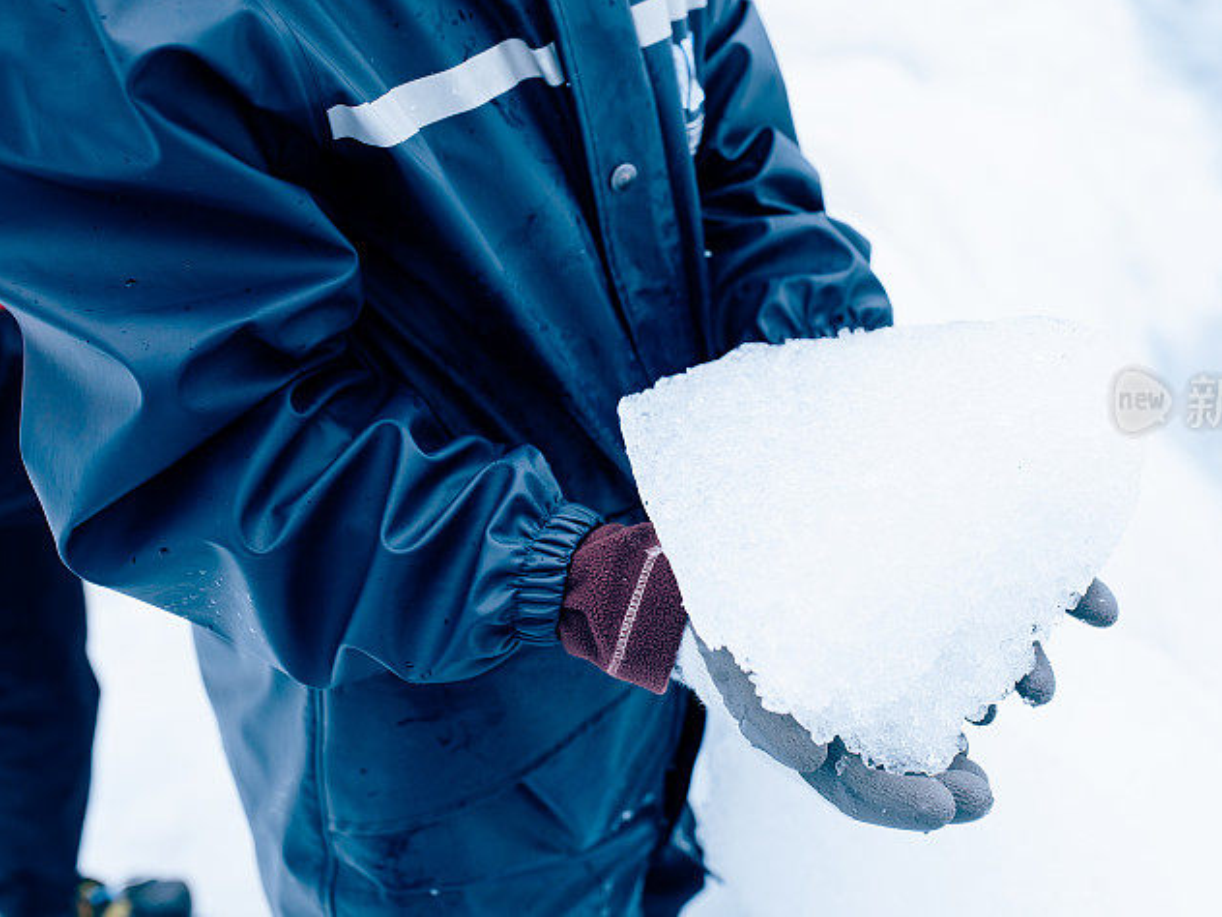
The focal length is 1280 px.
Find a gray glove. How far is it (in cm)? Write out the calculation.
Pixel: (851, 769)
Edge pixels: (700, 652), (975, 819)
Size in the image = √((975 - 700)² + (819 - 652)²) = 322 px
True size ≈ 16.8 cm
Distance from the camera = focal length × true size / size in the image = 1280 × 16.8 / 322 = 66.8 cm
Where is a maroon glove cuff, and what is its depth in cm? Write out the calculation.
Pixel: (623, 606)
Edge pixels: (606, 523), (646, 689)
Size in the image = √((646 - 606)² + (689 - 523)²) = 171 px
True size ≈ 9.5 cm
Distance from the camera = focal length × true size / size in the image = 1280 × 9.5 / 171 = 71.1 cm
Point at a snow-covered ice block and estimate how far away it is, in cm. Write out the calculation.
Pixel: (886, 517)
Edge pixels: (669, 556), (1137, 467)
Size in the image = √((1137 - 669)² + (556 - 467)²) = 476 px
True size ≈ 25.9 cm
Distance from the camera = focal length × true size / size in the image = 1280 × 25.9 / 476 = 69.6 cm
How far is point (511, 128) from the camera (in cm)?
73.3
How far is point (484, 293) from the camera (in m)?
0.739
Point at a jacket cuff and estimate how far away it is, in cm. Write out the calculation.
Pixel: (548, 573)
Edge pixels: (523, 643), (573, 503)
Size in the image = √((573 - 523)² + (643 - 503)²) = 149 px
True size ≈ 8.2 cm
Distance from the camera = focal length × true size / size in the image = 1280 × 8.2 / 149 = 70.4 cm
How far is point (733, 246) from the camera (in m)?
0.955
